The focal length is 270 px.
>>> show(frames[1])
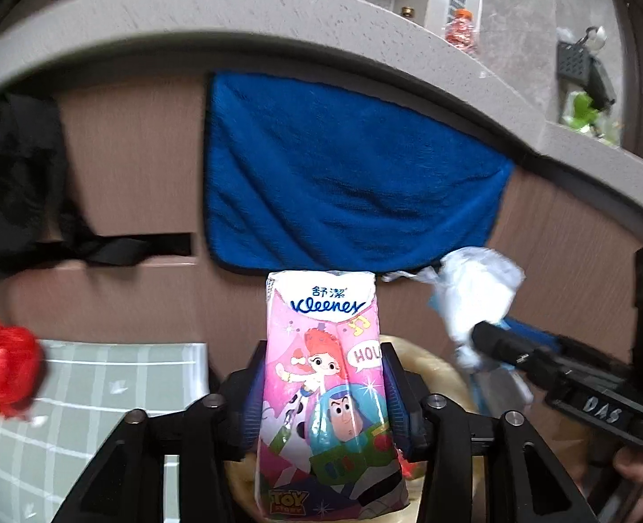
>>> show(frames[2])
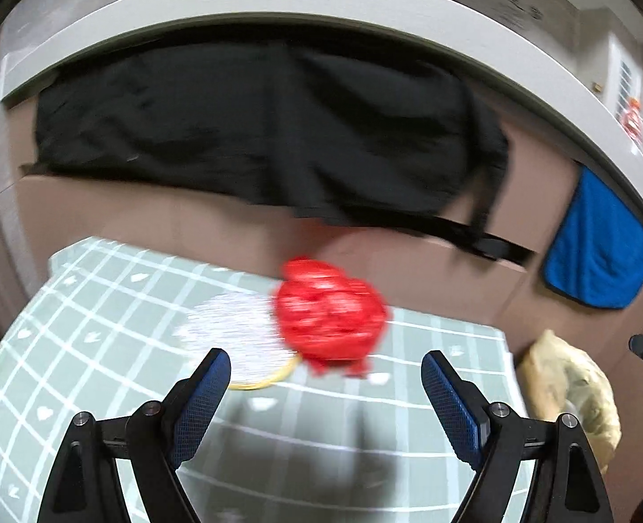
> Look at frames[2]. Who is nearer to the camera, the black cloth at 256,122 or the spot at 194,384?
spot at 194,384
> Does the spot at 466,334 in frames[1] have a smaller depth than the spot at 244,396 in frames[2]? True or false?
True.
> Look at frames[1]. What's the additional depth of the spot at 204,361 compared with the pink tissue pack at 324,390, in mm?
151
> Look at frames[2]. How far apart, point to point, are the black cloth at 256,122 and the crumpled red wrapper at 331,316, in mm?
178
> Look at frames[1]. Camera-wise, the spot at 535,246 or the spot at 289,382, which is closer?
spot at 289,382
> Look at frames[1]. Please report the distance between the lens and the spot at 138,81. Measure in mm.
135
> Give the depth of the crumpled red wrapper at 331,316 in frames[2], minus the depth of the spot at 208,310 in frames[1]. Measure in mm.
-39
